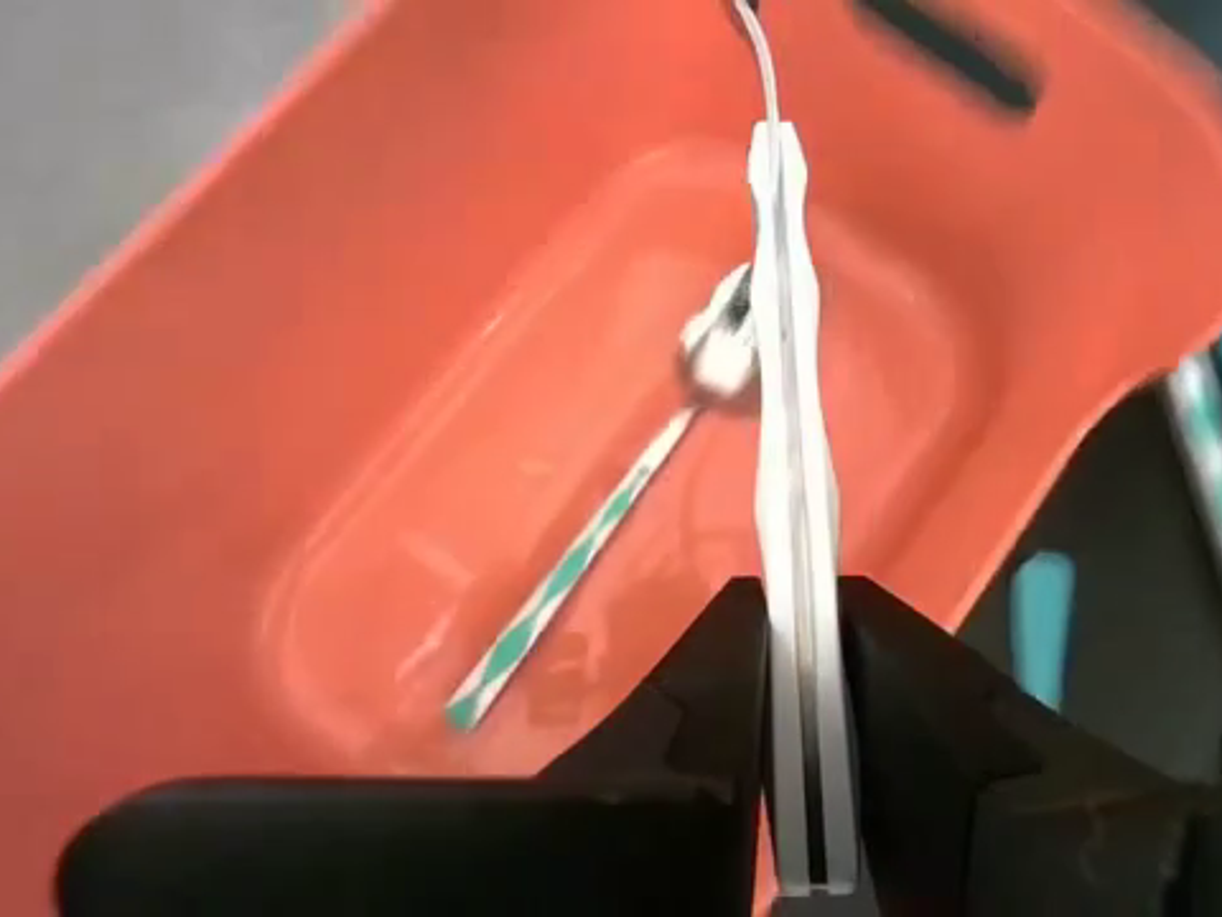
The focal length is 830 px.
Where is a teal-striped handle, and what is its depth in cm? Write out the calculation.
Location: (487, 678)
Opposite edges: (455, 724), (680, 412)
Span in the image = sqrt((680 - 455)^2 + (724 - 412)^2) = 385 px
Real span ≈ 12.5 cm
Depth = focal length * real span / span in the image = 830 * 12.5 / 385 = 26.9 cm
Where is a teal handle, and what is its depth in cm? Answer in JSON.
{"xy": [1042, 587], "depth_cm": 28.7}
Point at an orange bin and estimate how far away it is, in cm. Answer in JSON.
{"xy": [243, 505], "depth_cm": 22.8}
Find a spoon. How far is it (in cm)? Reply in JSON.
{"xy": [719, 332], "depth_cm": 28.1}
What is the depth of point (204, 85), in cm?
30.0
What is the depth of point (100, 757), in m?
0.20
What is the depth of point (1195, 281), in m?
0.19
